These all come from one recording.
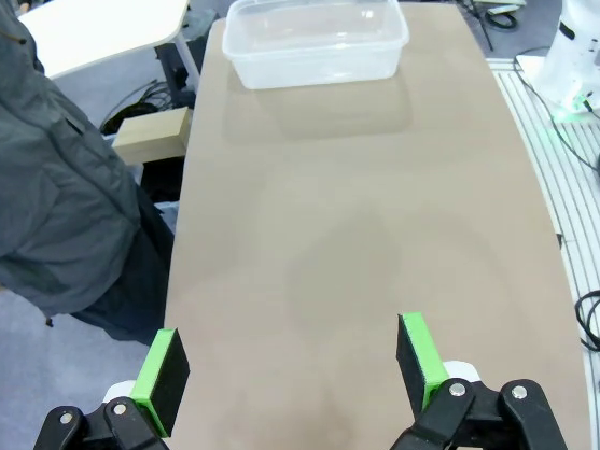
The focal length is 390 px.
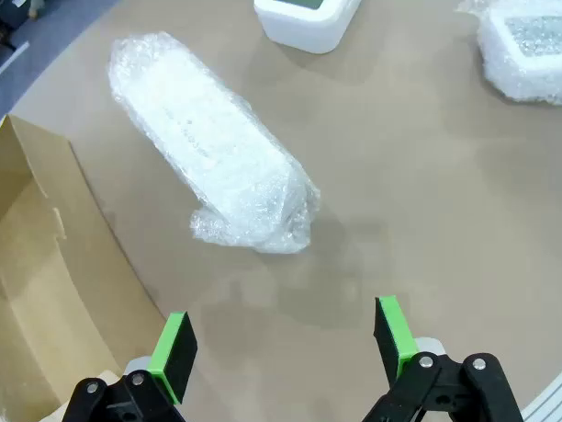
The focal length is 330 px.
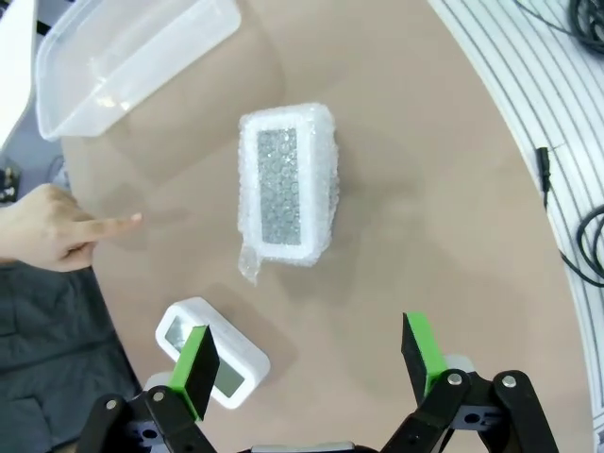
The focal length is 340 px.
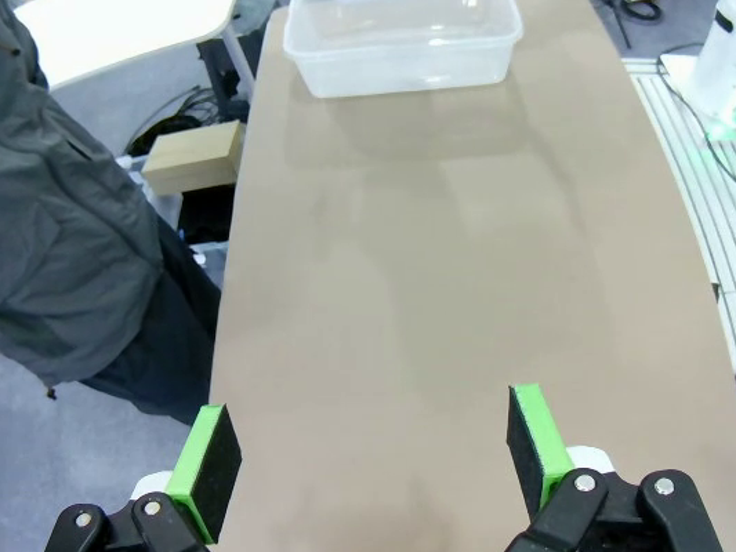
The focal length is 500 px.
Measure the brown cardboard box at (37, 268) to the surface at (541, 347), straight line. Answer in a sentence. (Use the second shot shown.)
In the real scene, the brown cardboard box at (37, 268) and the surface at (541, 347) are separated by 48.7 centimeters, point to point.

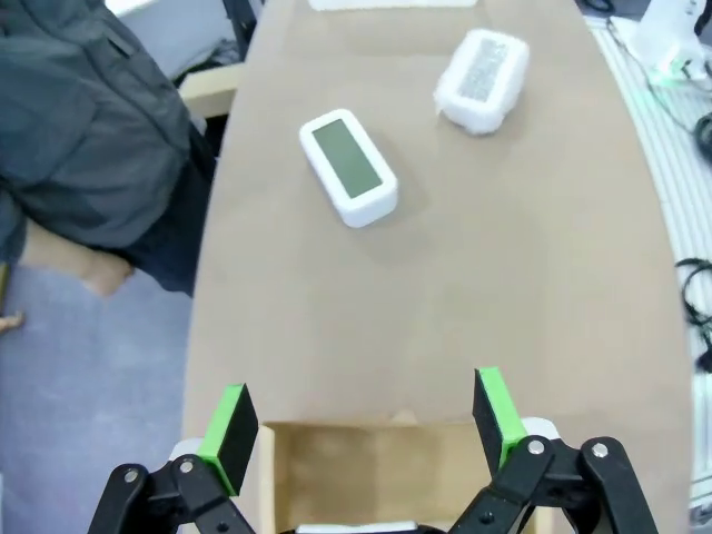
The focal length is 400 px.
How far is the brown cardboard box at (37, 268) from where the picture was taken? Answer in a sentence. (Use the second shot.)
The distance between the lens and the brown cardboard box at (37, 268) is 28.0 centimeters.

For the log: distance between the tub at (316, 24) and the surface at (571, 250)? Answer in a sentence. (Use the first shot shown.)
The Euclidean distance from the tub at (316, 24) to the surface at (571, 250) measures 69.5 centimeters.

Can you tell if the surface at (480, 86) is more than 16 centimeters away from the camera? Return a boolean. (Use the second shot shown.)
True

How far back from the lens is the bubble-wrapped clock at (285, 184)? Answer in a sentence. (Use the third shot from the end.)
The distance between the lens and the bubble-wrapped clock at (285, 184) is 31.3 centimeters.

